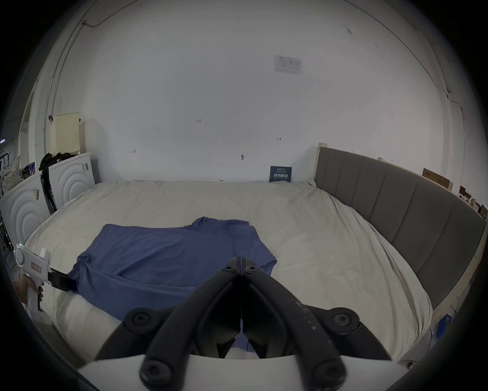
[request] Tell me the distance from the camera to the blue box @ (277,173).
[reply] Its depth is about 114 centimeters.
